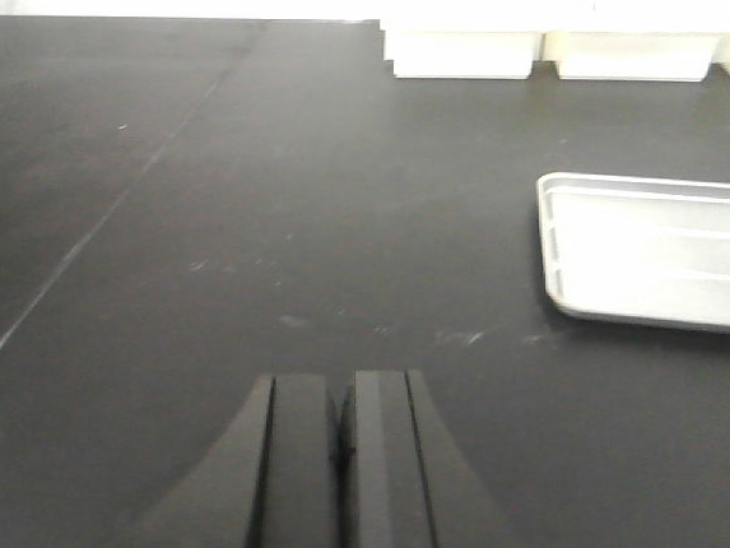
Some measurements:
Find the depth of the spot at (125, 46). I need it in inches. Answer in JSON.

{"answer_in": 29.8}

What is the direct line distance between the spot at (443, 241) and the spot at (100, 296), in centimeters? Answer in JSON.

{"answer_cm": 21.1}

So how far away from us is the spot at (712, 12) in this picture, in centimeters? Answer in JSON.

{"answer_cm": 55.2}

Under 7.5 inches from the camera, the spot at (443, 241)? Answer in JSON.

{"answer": false}

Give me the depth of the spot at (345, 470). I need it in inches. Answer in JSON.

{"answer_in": 3.5}

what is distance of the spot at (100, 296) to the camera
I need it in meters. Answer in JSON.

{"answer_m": 0.361}

